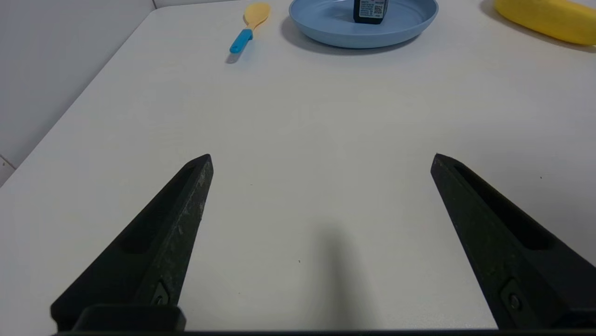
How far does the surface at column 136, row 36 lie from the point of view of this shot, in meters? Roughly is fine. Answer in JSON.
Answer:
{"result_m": 0.45}
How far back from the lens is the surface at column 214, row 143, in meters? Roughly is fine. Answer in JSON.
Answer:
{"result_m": 0.27}
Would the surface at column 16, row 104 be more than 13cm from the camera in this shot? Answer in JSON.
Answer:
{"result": true}
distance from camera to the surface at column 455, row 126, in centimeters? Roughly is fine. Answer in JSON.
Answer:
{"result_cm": 26}
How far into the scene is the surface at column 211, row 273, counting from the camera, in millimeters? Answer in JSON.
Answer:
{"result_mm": 183}
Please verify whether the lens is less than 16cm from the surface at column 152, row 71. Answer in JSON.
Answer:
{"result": false}
